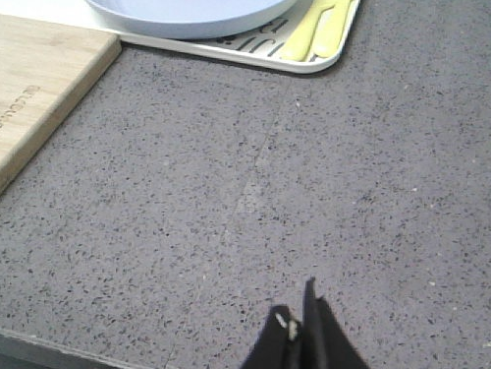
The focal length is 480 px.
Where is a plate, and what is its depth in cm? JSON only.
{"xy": [158, 10], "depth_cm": 46.8}
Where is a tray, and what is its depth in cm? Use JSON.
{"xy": [46, 2], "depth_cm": 47.8}
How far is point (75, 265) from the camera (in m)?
0.292
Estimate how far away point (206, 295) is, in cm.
27.8
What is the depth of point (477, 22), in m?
0.466
